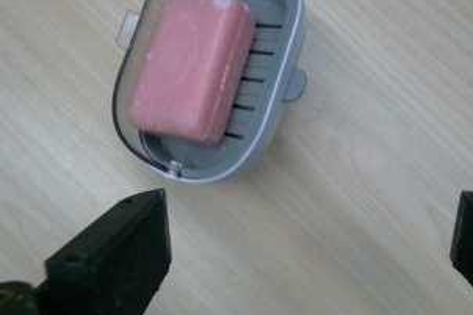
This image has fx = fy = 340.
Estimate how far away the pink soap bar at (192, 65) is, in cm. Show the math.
Physical size ≈ 4.9 cm
Edge pixels: (147, 51), (238, 79)
Apparent size = √((238 − 147)² + (79 − 51)²) = 95 px
Distance from the camera = focal length × physical size ÷ apparent size = 340 × 4.9 ÷ 95 = 17.5 cm
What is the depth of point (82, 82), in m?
0.227
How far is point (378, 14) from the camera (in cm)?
23.9
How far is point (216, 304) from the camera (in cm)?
22.1
